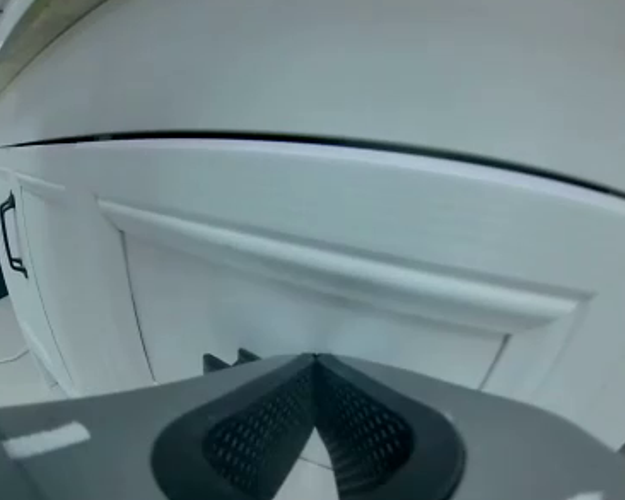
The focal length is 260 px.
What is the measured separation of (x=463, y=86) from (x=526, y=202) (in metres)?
0.041

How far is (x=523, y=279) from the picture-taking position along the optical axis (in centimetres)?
7.5

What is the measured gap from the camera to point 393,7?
5.3 cm

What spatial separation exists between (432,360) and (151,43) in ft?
0.617

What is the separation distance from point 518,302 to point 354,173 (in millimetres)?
77

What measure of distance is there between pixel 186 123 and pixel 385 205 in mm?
85

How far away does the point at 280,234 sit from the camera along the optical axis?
103 mm

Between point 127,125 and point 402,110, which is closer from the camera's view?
point 402,110

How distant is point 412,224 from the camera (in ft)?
0.280

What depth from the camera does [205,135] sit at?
0.298 feet

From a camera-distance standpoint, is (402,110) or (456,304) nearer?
(402,110)

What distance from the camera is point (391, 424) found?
6.8 centimetres

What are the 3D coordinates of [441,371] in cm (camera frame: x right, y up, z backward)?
(5.6, -5.4, -10.1)

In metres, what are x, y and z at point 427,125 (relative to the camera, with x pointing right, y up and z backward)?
(0.032, 0.034, -0.063)

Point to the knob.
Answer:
(217, 364)

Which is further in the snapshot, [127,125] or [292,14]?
[127,125]

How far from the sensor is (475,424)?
5.8 centimetres

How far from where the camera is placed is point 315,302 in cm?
10.9
